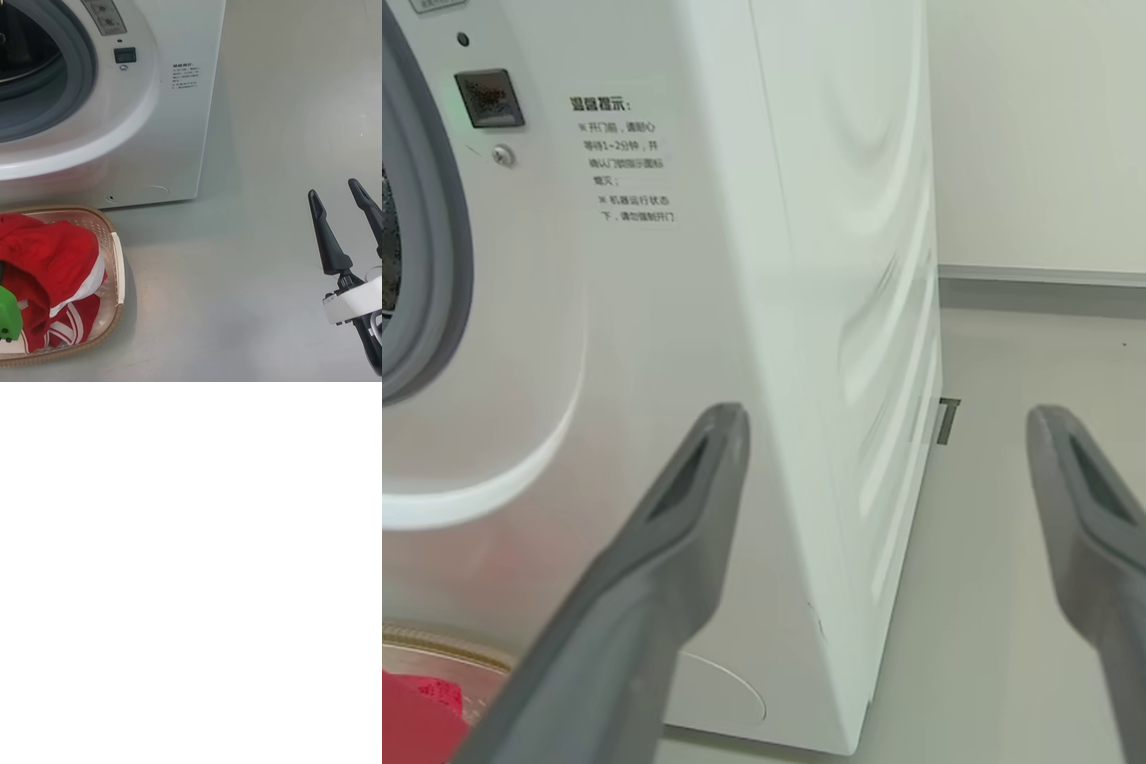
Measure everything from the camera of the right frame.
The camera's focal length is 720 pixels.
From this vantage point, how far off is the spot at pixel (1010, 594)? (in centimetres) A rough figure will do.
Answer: approx. 62cm
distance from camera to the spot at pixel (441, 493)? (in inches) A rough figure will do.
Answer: approx. 18in
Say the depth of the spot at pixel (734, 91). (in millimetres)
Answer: approx. 269mm
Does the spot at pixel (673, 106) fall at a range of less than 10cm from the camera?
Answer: no
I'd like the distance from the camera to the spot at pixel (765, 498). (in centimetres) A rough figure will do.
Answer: approx. 35cm
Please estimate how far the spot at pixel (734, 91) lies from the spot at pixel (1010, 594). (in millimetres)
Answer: approx. 518mm
